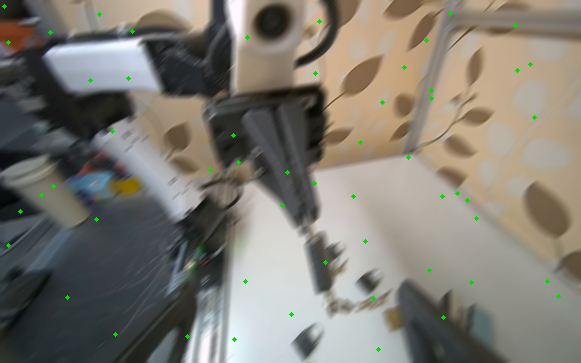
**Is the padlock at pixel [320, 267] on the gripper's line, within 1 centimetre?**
no

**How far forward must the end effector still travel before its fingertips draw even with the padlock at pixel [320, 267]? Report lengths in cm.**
3 centimetres

